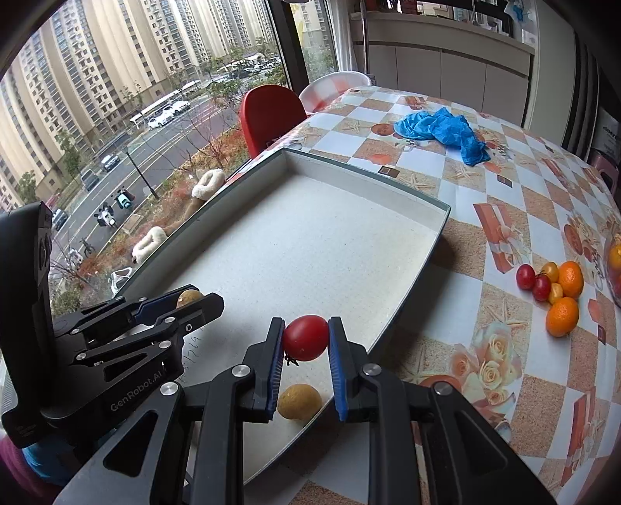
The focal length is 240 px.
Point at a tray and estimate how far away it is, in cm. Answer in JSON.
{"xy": [309, 234], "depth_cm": 22.5}
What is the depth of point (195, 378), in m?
0.16
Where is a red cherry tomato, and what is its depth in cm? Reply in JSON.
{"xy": [307, 333], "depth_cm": 10.7}
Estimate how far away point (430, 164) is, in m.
0.26
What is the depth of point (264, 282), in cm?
20.2
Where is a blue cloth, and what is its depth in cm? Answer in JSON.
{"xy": [451, 130], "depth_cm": 26.6}
